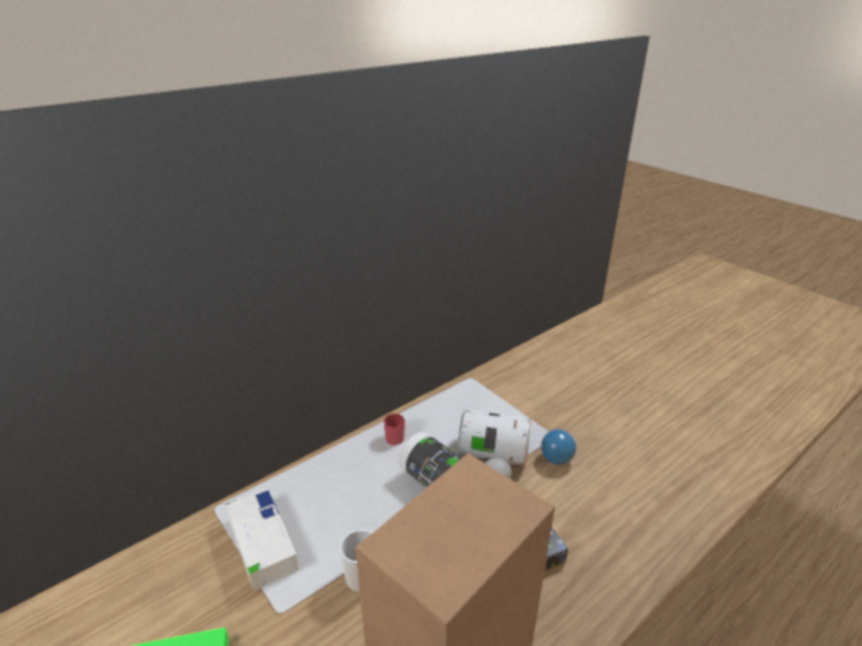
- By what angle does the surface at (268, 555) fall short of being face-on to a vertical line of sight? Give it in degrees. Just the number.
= 0
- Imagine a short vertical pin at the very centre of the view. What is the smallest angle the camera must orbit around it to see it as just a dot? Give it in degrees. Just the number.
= 58
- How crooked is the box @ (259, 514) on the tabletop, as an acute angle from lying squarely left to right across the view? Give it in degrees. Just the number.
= 60
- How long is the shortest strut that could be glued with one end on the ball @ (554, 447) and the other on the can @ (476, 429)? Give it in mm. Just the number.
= 19
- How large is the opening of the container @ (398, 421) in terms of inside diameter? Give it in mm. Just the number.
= 34
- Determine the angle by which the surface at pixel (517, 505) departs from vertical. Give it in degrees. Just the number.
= 90
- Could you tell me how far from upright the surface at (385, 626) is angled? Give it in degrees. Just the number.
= 0
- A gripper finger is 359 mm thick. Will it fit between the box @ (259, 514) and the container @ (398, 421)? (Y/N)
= N
